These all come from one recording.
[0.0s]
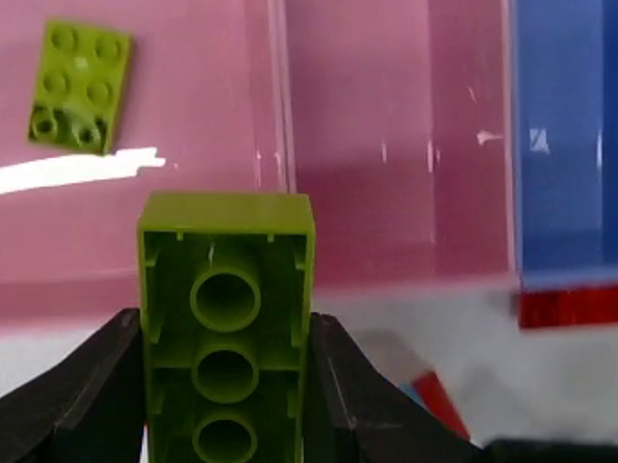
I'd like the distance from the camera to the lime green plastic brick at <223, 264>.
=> Approximately 0.126 m.
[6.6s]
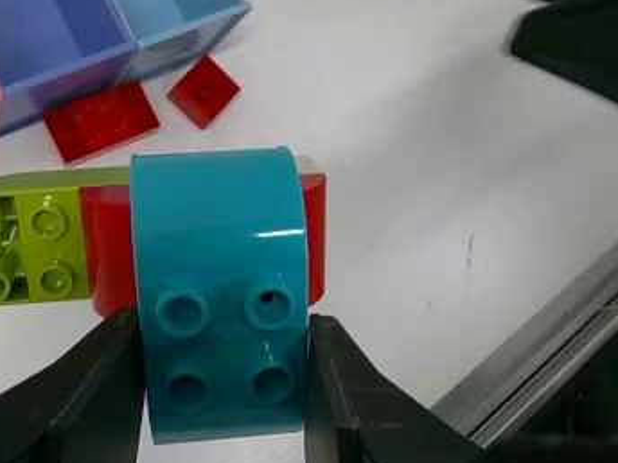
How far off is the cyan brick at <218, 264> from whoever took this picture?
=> 0.129 m.
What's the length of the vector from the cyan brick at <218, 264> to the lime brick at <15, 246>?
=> Roughly 0.060 m in a straight line.
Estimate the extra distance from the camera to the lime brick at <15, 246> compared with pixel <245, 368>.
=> Around 0.025 m, I think.
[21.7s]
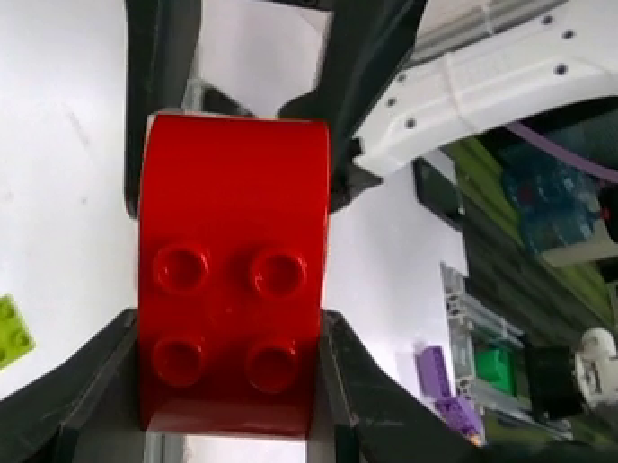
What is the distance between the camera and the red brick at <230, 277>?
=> About 0.121 m from the camera.
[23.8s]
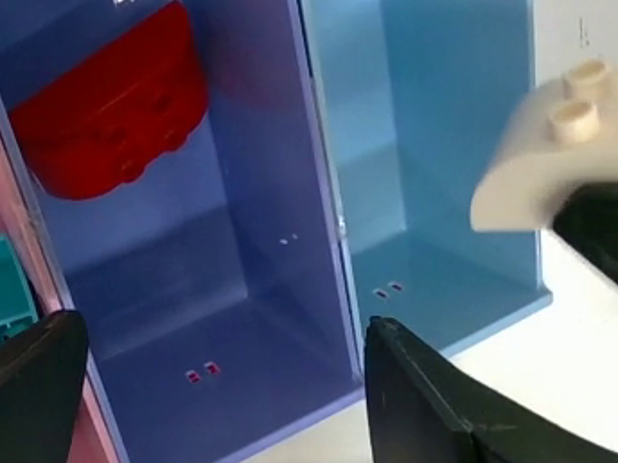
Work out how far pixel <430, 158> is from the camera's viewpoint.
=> Its depth is about 0.267 m.
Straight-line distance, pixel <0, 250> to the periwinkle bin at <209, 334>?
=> 0.084 m or so.
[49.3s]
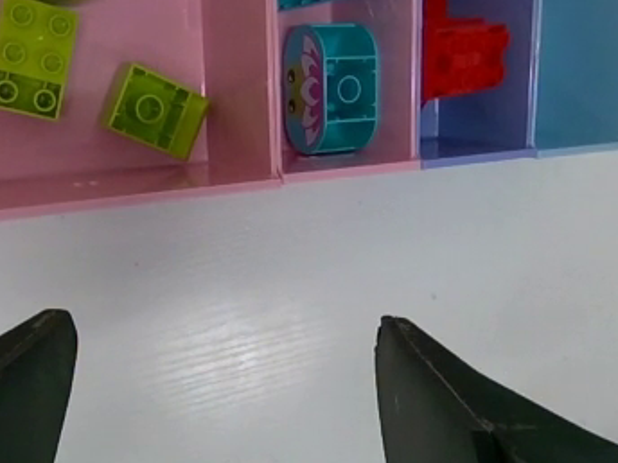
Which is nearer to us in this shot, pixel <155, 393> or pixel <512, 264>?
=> Pixel <155, 393> sits closer.
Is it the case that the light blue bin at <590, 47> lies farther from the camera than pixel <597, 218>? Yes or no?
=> No
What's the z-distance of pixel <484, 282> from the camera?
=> 0.476 m or so.
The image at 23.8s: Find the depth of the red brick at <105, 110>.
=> The camera is 0.188 m from the red brick at <105, 110>.
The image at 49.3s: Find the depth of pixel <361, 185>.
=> The depth is 0.413 m.
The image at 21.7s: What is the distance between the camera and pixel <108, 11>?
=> The camera is 0.569 m from pixel <108, 11>.
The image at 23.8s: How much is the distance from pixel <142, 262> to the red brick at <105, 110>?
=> Roughly 0.067 m.
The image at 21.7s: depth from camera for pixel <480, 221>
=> Estimated at 3.847 m.
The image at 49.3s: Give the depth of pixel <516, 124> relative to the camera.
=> Maybe 0.380 m.
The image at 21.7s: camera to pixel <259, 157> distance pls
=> Close to 0.123 m.
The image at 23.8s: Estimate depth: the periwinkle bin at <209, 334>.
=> Maybe 0.246 m.
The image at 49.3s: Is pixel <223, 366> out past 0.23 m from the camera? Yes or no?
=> Yes
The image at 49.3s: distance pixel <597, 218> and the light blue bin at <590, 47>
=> 0.144 m or so.
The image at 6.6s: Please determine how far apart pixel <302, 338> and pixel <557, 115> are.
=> ~0.535 m
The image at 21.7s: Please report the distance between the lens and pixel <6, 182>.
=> Pixel <6, 182> sits about 0.436 m away.
